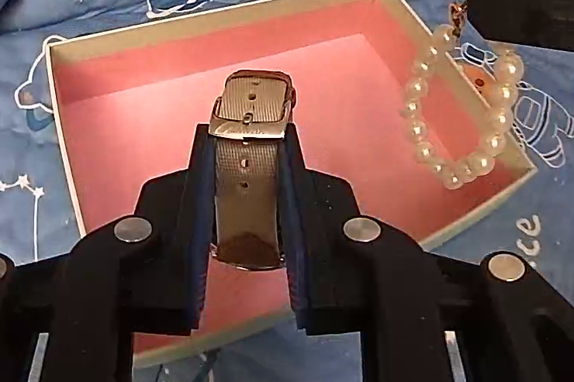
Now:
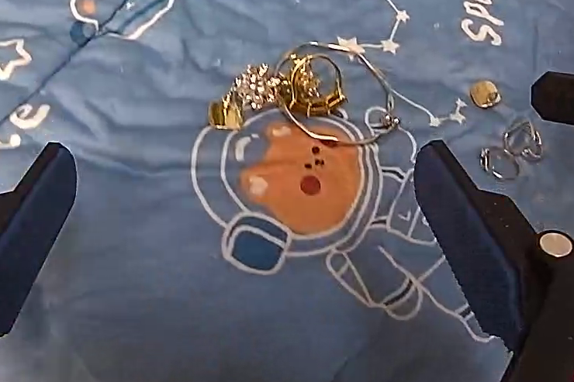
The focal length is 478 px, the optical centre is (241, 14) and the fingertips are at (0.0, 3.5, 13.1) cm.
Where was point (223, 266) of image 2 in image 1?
out of view
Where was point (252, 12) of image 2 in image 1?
[299, 375]
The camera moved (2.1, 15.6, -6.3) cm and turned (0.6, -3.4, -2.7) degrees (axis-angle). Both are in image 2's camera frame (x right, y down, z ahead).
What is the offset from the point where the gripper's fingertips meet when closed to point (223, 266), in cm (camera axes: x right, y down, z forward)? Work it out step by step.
Same point in image 1: out of view, so can't triangulate
Estimated depth: about 12.7 cm
Right of the camera: about -0.6 cm
Down from the camera: about 7.4 cm
From the fingertips = (right, down, depth) - fingertips = (-0.6, 7.4, 12.7) - (0.0, 3.5, 13.1) = (-0.6, 3.9, -0.4) cm
Between the fingers? no
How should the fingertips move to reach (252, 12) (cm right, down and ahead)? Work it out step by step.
Same point in image 1: (299, 375)
Lens distortion: too large to triangulate
Estimated depth: about 21.7 cm
Right of the camera = (x - centre x) * depth / focal length = (252 - 241) * 21.7 / 478 = 0.5 cm
Down from the camera = (y - centre y) * depth / focal length = (12 - 14) * 21.7 / 478 = -0.1 cm
From the fingertips = (right, down, depth) - fingertips = (0.5, -0.1, 21.7) - (0.0, 3.5, 13.1) = (0.5, -3.6, 8.6) cm
Between the fingers? no
